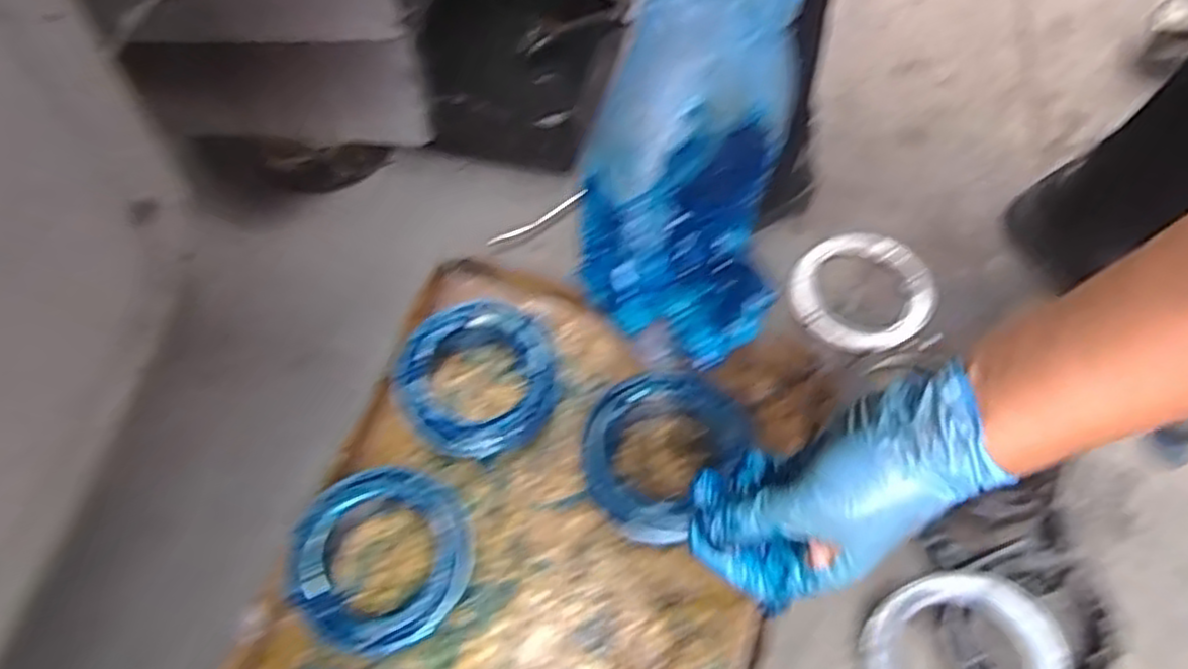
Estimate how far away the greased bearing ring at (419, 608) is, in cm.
60.7
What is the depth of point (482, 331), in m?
0.65
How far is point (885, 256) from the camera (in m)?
0.72
